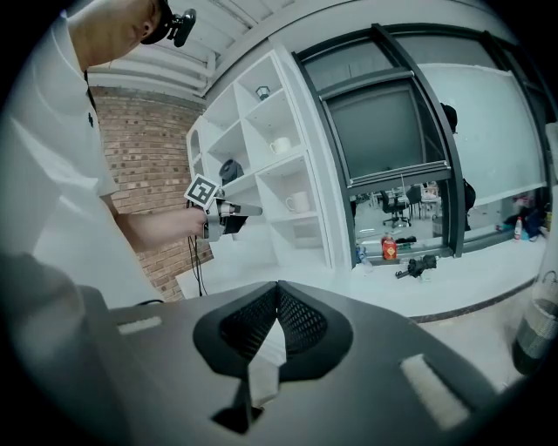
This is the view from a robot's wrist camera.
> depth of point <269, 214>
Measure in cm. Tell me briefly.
67.8 centimetres or so.
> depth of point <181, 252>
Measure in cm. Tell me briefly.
95.7 centimetres or so.
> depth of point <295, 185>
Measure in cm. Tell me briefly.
85.6 centimetres or so.
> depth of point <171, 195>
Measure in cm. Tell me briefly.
93.9 centimetres or so.
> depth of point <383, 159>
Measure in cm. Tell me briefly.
86.4 centimetres or so.
